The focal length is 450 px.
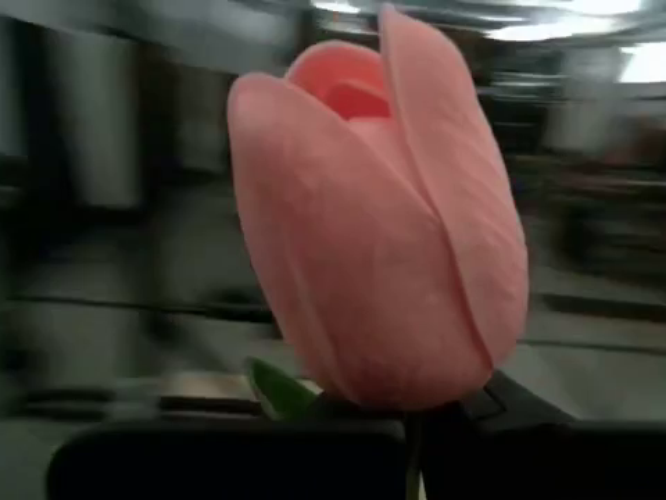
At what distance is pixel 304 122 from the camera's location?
0.241 feet

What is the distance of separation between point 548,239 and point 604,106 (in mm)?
1403

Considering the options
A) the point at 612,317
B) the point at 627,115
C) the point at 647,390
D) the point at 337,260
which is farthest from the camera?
the point at 627,115

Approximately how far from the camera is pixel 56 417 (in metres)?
0.848

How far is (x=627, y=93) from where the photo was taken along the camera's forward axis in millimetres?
4186

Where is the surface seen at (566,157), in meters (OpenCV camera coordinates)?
(2.346, -0.925, 4.350)

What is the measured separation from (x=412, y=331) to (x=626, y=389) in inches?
119.25

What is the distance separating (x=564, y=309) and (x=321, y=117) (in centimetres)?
387.4

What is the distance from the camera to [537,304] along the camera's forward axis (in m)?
3.469

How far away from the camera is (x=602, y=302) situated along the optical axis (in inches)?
141.29

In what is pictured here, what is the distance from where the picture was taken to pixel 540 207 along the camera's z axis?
4417mm

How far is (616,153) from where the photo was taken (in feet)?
13.730

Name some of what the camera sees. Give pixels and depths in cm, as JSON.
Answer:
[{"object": "pink tulip", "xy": [382, 222], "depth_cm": 7.0}]

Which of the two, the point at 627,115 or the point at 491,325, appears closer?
the point at 491,325

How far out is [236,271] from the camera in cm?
131.9

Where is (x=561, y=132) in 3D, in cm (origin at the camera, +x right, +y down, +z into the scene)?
(229.4, -117.7, 436.0)

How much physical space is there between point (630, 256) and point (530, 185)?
116.0 centimetres

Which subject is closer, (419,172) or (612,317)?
(419,172)
